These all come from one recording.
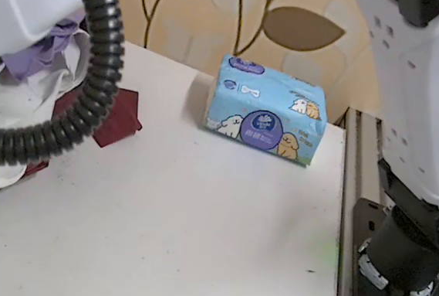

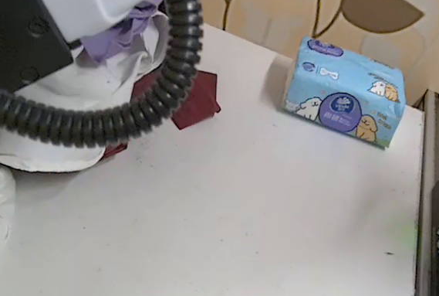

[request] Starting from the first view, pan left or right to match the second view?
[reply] left
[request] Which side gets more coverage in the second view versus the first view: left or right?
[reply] left
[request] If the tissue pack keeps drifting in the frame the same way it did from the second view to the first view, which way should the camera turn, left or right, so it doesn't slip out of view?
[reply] left
